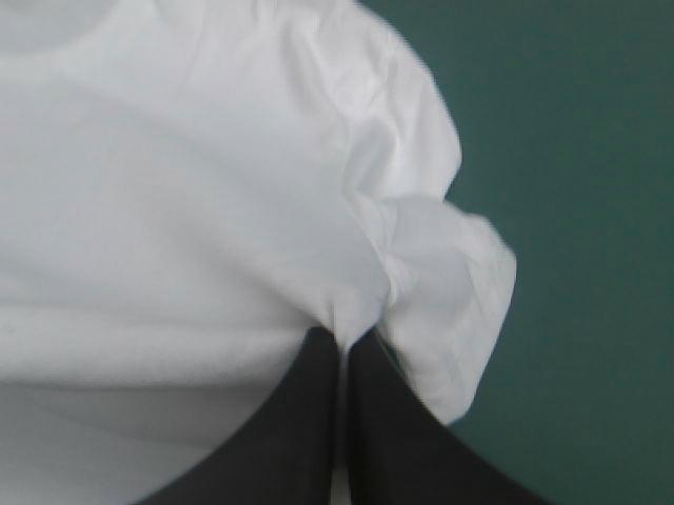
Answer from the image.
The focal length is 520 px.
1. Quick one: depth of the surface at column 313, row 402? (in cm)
~8.6cm.
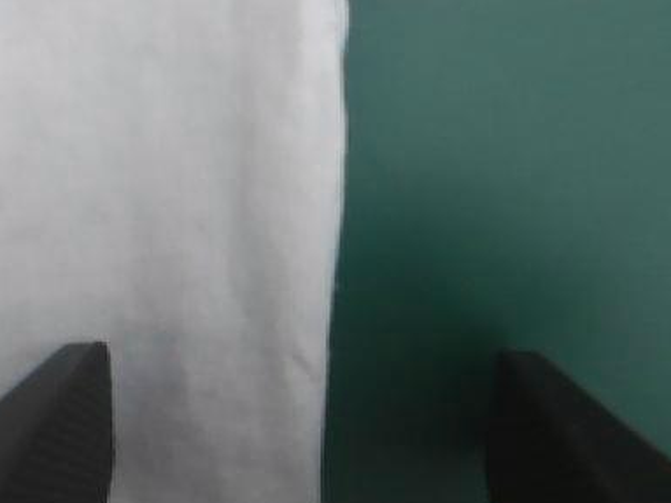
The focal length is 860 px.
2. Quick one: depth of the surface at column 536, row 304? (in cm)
~13.4cm.
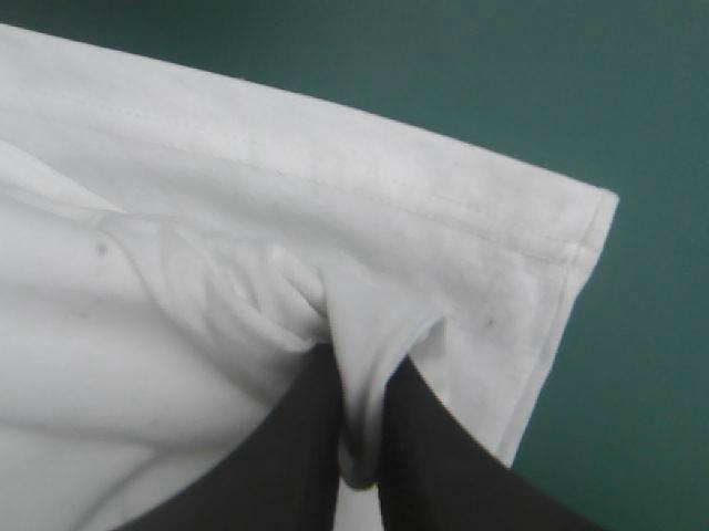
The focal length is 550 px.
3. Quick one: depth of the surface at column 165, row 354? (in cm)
~13.7cm.
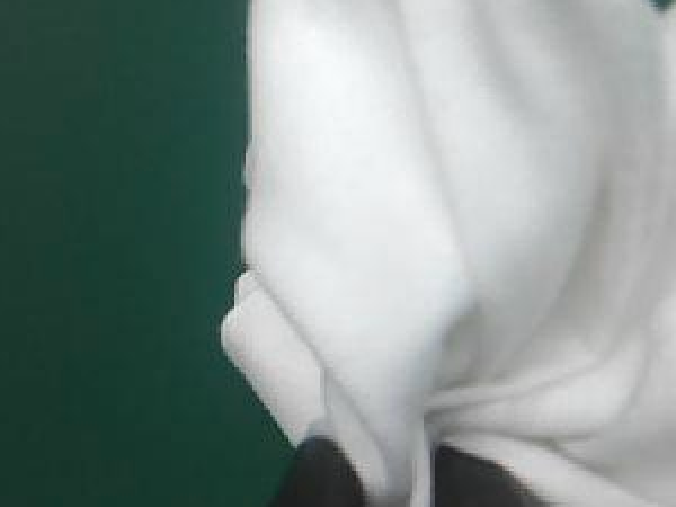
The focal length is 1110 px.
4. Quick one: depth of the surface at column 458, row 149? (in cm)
~12.6cm.
